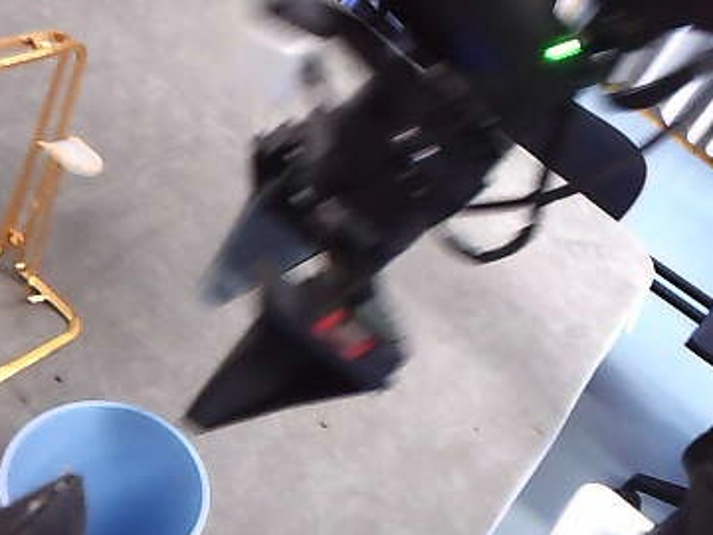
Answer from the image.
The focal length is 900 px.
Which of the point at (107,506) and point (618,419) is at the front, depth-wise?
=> the point at (107,506)
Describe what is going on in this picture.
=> A black robot arm with a gripper is blurred over a pale grey table, as if the arm or the camera was moving. A round, open container stands near the bottom left, with a metal frame above it. Part of another dark gripper finger pokes in at the lower left corner.
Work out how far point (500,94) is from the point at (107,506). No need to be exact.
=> 27 centimetres
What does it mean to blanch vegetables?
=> Boil briefly, then cool in ice water.
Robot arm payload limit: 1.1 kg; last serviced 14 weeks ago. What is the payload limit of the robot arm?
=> The robot arm's payload limit is 1.1 kg.
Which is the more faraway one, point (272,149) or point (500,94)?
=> point (272,149)
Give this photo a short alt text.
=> A blurry black robot arm over a grey tabletop beside an open container and a metal frame.
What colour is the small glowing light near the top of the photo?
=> The glowing light is bright green.
